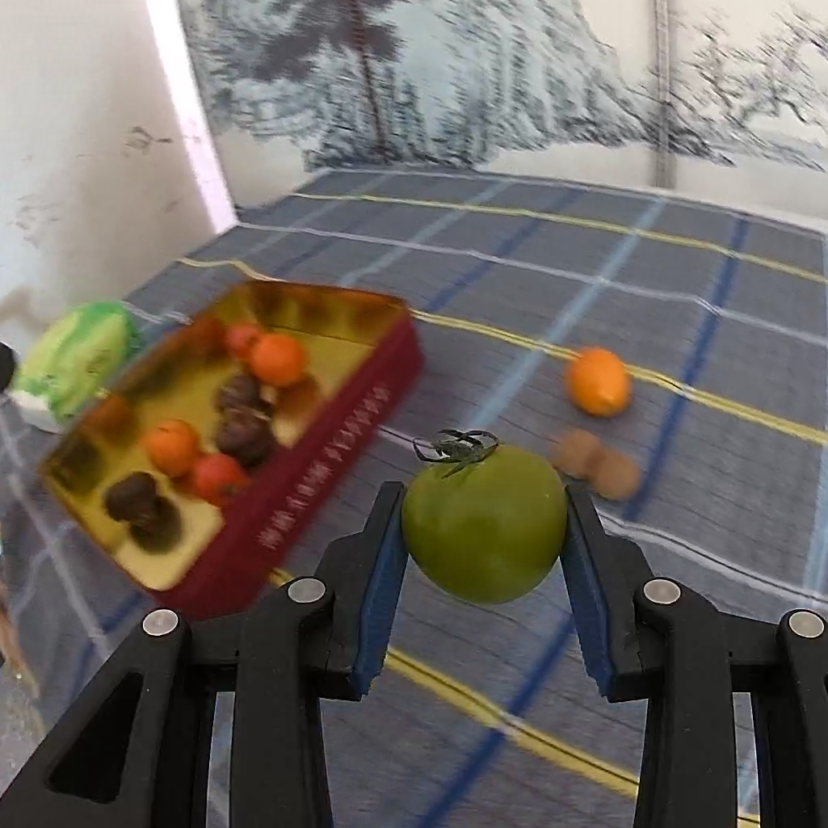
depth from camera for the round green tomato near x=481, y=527 10.0 cm
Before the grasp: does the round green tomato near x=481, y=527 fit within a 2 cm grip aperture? Nope
